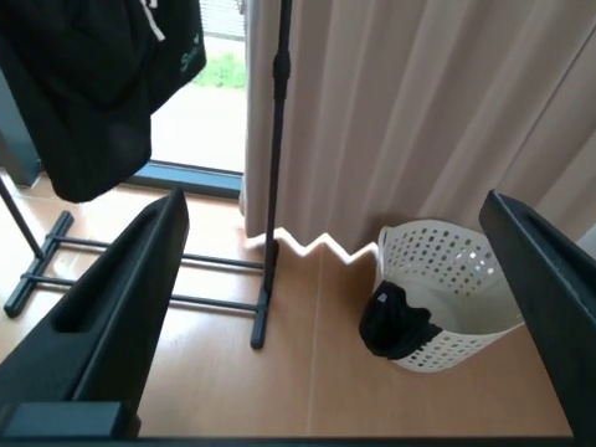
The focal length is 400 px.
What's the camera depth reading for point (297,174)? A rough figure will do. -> 1.2 m
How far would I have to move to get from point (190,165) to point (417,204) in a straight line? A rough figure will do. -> 0.9 m
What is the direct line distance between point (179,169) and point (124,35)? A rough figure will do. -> 0.9 m
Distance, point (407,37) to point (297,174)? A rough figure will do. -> 0.5 m
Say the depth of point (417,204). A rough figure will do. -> 1.2 m
